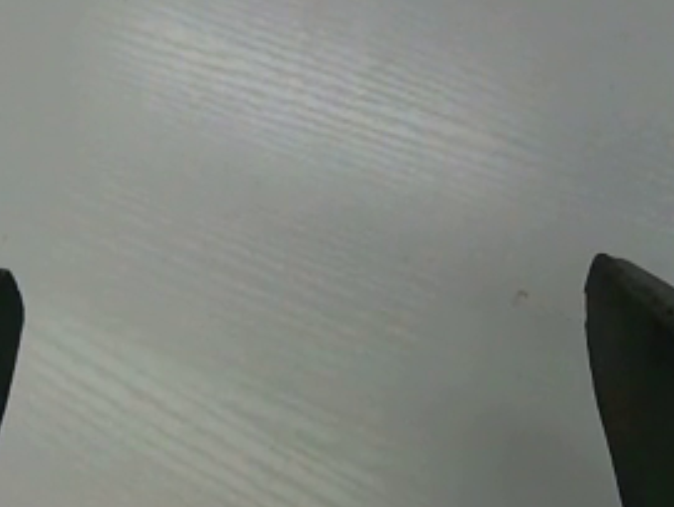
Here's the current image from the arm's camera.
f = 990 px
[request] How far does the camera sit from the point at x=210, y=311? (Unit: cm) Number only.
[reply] 31.7
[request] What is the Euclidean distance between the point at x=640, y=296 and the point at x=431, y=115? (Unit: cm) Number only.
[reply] 17.6
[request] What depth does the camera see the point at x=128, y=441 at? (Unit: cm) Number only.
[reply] 32.6
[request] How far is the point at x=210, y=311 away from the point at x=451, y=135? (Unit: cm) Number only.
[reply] 9.5
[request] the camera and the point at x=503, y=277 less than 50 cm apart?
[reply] Yes
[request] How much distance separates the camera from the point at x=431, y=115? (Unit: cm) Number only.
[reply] 29.4
